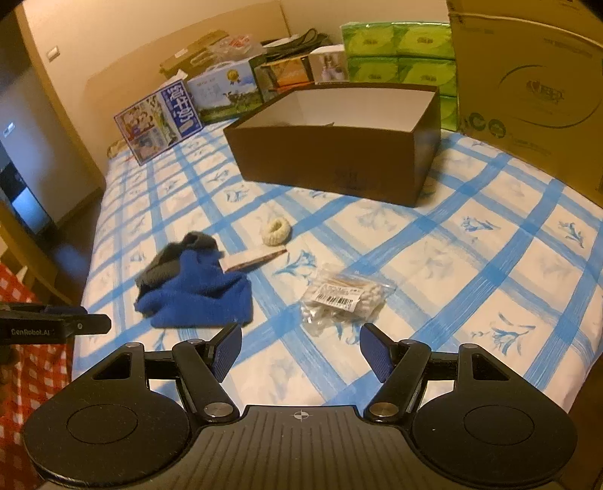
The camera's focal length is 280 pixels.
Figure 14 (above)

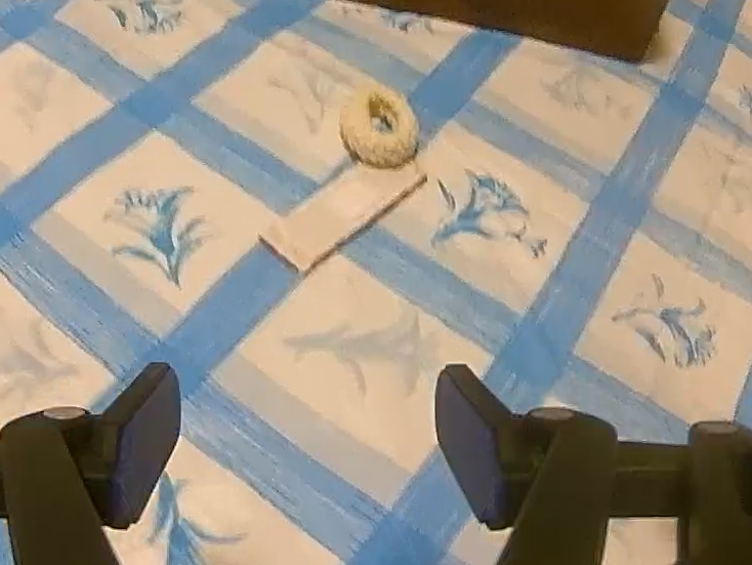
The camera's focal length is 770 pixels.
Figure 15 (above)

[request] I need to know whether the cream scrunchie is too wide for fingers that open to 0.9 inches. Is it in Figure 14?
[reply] Yes
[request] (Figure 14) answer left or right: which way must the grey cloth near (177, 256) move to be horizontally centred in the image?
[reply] Right
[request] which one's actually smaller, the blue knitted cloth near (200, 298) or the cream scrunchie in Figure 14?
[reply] The cream scrunchie
